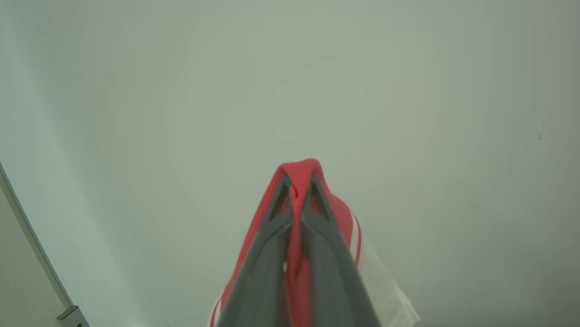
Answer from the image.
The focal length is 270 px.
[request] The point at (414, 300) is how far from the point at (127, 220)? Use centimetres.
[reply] It's about 66.4cm.
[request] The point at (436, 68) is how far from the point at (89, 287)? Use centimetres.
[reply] It's about 102.3cm.
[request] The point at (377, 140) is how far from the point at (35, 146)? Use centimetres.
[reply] It's about 83.5cm.
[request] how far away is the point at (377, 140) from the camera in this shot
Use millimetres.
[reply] Its depth is about 450mm.
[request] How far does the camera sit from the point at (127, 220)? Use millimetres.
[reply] The point at (127, 220) sits about 647mm away.
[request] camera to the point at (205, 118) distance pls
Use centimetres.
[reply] It's 52.8cm away.
